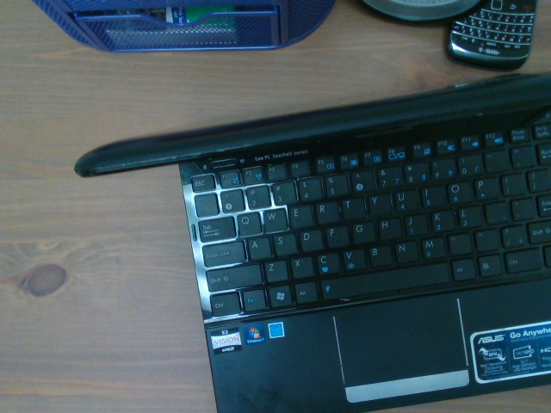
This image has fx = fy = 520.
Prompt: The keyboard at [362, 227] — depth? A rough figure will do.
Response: 35 centimetres

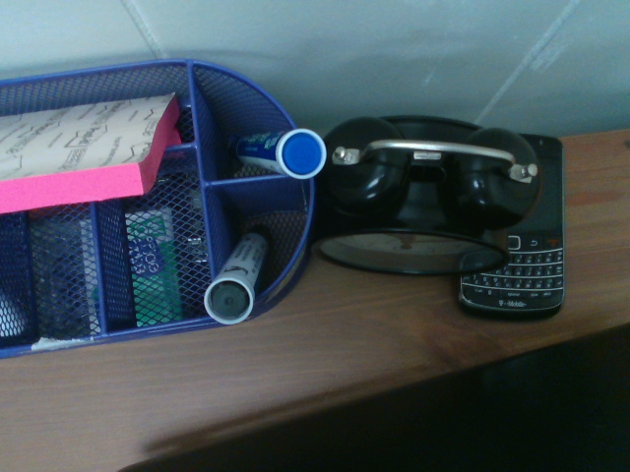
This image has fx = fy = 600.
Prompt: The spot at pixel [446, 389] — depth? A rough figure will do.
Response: 33 centimetres

